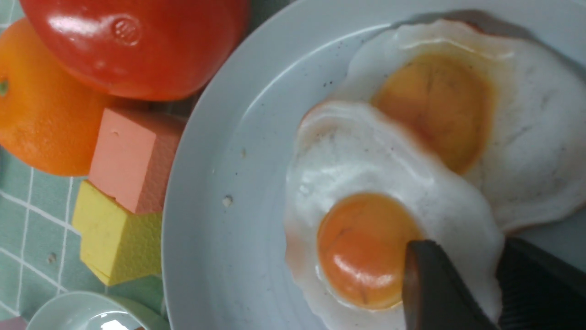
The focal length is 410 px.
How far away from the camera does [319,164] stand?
121mm

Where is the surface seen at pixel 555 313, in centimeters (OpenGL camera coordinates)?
(5.1, -2.8, -8.4)

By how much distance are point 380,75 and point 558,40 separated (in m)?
0.05

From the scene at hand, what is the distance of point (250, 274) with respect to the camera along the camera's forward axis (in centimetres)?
17.5

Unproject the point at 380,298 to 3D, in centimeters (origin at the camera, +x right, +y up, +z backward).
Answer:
(2.1, -3.3, -11.1)

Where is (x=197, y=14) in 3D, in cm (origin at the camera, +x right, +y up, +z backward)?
(-3.6, 5.5, -14.6)

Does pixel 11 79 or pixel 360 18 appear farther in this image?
pixel 11 79

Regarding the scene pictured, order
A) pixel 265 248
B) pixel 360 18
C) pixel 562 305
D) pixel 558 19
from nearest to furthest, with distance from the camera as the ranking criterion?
pixel 562 305 < pixel 558 19 < pixel 360 18 < pixel 265 248

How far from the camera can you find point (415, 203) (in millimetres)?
108

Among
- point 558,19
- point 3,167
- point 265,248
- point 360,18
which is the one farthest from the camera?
point 3,167

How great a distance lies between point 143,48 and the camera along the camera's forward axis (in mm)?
143

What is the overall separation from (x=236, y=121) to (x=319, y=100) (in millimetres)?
41

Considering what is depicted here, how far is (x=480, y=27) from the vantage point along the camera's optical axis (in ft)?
0.40

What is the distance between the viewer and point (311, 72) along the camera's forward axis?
149 mm

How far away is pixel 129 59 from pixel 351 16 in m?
0.08

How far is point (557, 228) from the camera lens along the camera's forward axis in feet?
0.38

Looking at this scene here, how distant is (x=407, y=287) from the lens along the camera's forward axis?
0.330 ft

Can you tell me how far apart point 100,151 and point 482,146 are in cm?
14.8

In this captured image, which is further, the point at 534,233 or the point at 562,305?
the point at 534,233

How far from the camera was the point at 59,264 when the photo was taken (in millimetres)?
263

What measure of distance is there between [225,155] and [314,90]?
0.05m

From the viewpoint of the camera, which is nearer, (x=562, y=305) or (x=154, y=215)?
(x=562, y=305)

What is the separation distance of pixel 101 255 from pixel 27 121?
0.07 meters
